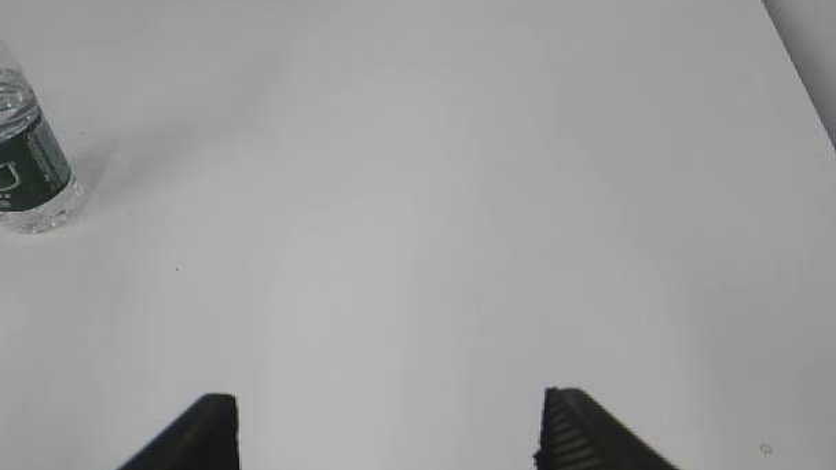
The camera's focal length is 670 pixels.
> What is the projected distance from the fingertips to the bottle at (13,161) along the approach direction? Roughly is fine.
12 in from the fingertips.
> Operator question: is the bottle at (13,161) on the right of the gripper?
No.
